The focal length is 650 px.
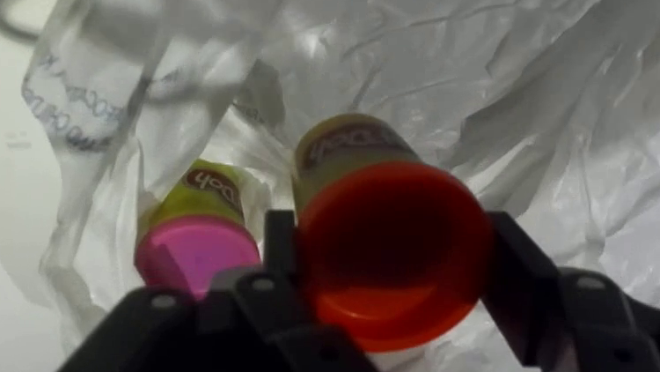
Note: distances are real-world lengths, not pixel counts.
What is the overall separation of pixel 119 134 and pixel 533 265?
12.5 centimetres

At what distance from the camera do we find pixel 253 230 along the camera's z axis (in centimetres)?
30.2

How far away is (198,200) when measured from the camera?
25.8 centimetres

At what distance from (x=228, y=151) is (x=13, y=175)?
0.10m

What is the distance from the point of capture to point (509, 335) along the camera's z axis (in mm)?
151

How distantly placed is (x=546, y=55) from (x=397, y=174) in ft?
0.51

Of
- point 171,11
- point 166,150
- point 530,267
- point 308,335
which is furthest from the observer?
point 166,150

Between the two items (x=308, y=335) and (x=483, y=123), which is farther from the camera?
(x=483, y=123)

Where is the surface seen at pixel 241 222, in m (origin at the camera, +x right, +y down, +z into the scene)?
(-0.036, 0.015, 0.260)

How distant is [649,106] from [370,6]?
0.389ft

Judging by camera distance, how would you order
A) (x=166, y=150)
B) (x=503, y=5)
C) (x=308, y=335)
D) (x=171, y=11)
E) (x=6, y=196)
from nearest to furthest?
1. (x=308, y=335)
2. (x=171, y=11)
3. (x=166, y=150)
4. (x=503, y=5)
5. (x=6, y=196)

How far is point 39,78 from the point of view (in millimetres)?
174

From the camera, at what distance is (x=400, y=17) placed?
0.25 metres

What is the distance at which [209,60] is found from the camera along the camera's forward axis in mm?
211

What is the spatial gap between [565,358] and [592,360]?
1.2 cm

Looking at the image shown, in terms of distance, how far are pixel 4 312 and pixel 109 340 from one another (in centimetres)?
28.2

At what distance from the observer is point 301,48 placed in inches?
9.92

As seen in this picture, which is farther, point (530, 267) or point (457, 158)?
point (457, 158)

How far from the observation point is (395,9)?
0.25m

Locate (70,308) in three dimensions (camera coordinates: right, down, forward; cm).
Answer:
(-9.1, 4.3, 22.2)

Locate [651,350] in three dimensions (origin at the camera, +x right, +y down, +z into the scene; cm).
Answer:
(4.8, 2.5, 10.3)

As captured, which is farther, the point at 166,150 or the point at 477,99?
the point at 477,99

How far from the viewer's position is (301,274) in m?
0.15
